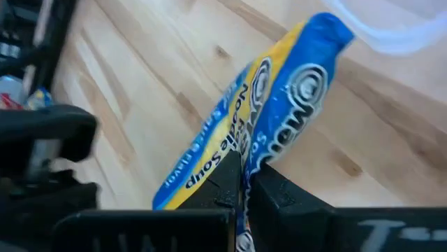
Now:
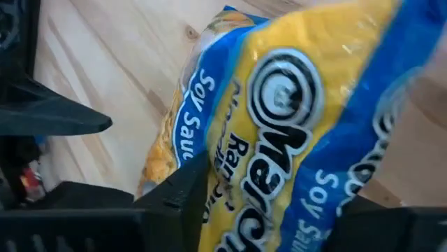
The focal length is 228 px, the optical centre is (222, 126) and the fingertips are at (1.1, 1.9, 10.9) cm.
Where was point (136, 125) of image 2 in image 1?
[163, 121]
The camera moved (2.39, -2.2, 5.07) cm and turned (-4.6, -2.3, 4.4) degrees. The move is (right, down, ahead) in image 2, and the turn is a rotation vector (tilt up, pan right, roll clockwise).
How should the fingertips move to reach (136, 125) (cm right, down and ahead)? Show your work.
In image 1: (163, 121)
Lens distortion: small
With the camera's turn undone = (163, 121) rotated by (4.6, 2.3, -4.4) degrees = (172, 107)
Shift in x = 172 - 136 = 36 px
Pixels from centre = 172 - 222 = -50 px
Depth = (focal length × move right - pixels from centre × move ahead) / shift = (228 × 2.39 - (-50) × 5.07) / 36 = (544.92 - (-253.5)) / 36 = 798.42 / 36 = 22.2 cm
Right of the camera = (x - centre x) × depth / focal length = (136 - 222) × 22.2 / 228 = -8.4 cm
Down from the camera = (y - centre y) × depth / focal length = (125 - 126) × 22.2 / 228 = -0.1 cm
From the fingertips = (right, down, depth) - fingertips = (-8.4, -0.1, 22.2) - (1.1, 1.9, 10.9) = (-9.5, -2.0, 11.3) cm
Between the fingers? no
